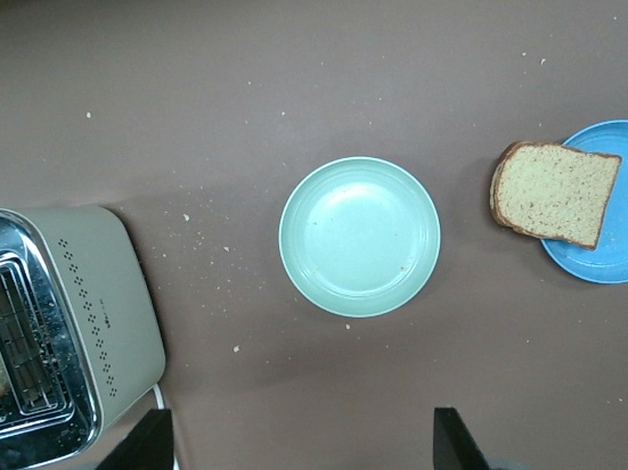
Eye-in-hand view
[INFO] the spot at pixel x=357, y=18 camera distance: 0.544 m.
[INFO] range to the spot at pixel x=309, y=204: 0.556 m.
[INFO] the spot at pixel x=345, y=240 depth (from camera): 0.561 m.
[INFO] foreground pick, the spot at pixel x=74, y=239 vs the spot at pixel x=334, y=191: The spot at pixel x=74, y=239.
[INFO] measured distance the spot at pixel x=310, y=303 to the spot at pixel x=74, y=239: 0.279 m.
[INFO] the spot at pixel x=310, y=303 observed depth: 0.575 m.
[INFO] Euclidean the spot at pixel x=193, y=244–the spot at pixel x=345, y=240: 0.198 m.
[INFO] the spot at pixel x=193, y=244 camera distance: 0.578 m.
